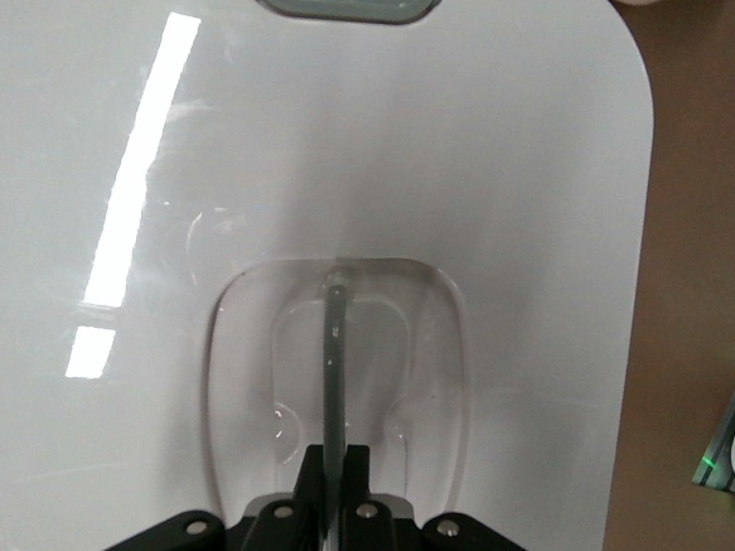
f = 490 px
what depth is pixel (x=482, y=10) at Around 0.163 m.
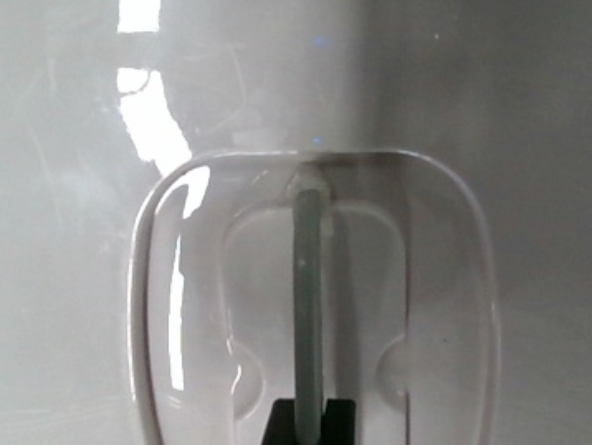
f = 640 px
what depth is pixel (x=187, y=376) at Around 0.182 m.
